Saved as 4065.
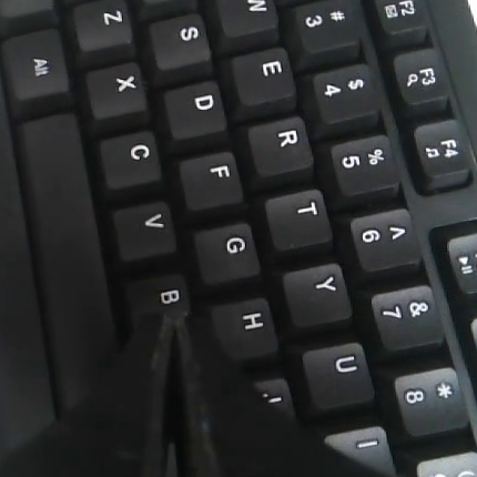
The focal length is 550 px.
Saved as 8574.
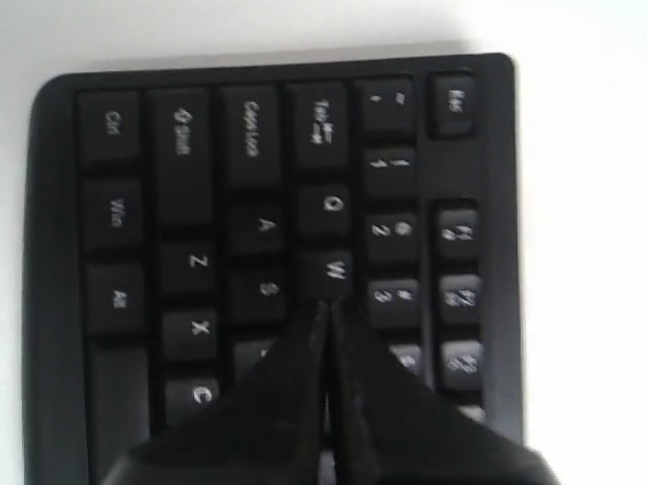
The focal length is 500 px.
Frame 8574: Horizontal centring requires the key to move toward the right.
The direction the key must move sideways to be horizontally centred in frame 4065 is right.
